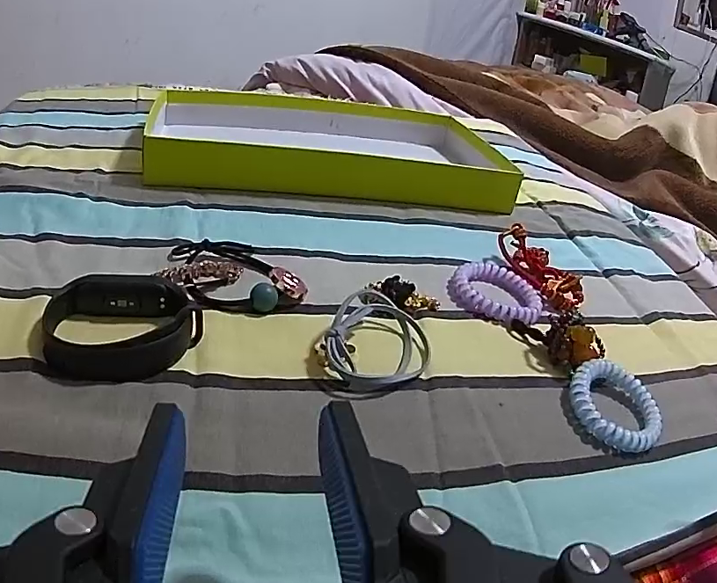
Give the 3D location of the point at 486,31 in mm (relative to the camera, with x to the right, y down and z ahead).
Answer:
(626, -1158, 2219)

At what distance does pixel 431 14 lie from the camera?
193.6cm

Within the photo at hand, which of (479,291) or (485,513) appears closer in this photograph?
(485,513)

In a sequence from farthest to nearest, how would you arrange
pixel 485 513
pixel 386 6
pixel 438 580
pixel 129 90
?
pixel 386 6, pixel 129 90, pixel 485 513, pixel 438 580

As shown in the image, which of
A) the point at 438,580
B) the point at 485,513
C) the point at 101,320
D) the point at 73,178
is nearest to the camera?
the point at 438,580

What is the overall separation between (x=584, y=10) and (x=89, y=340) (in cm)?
288.6

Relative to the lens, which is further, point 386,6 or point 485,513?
point 386,6

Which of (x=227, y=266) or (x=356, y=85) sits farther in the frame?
(x=356, y=85)

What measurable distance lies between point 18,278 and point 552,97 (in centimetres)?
111.4

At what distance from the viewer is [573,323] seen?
269 millimetres

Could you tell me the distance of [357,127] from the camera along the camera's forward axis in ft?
1.622

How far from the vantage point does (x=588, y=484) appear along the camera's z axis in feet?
0.626

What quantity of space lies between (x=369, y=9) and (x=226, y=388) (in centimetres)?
183.2

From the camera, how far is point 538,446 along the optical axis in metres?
0.204

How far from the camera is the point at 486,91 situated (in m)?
0.842

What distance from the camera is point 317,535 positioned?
0.152 metres

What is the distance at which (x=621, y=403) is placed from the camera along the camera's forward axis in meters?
0.240

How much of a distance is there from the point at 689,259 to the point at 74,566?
676mm

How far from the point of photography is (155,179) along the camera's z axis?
33.0cm

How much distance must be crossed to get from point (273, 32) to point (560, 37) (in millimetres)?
1633

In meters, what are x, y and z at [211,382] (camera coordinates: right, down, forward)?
(-0.056, 0.035, 0.200)

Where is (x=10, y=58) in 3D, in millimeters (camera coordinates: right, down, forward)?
(-825, -582, 1034)

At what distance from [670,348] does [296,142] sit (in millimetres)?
337
